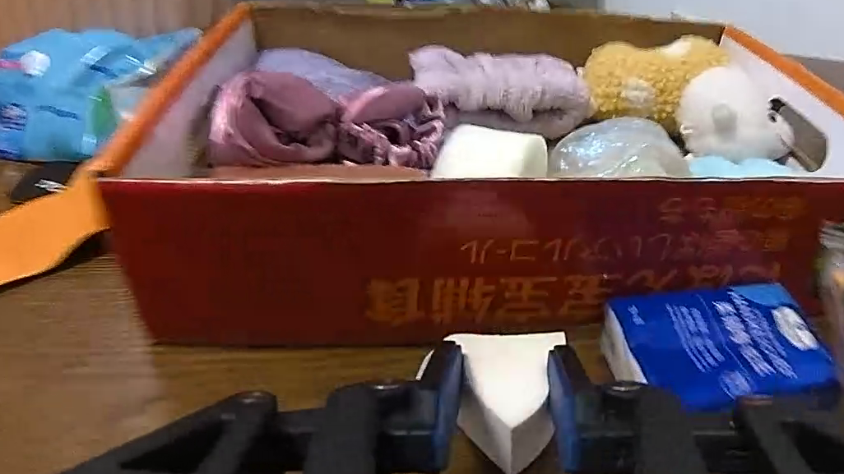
[request] If the light blue plastic package is towed to the left on screen, is it being pulled toward the white wedge-shaped foam sponge at (508, 399)?
[reply] no
[request] Which is safer from a crop that removes the bottom part of the photo, the white wedge-shaped foam sponge at (508, 399) or the light blue plastic package?
[reply] the light blue plastic package
[request] Sweeping your eyes across the image from left to right, which do you reach first, the light blue plastic package or the blue tissue pack?
[reply] the light blue plastic package
[request] Scanning the photo from its right edge to its left, does the centre come after or before the blue tissue pack?
[reply] after
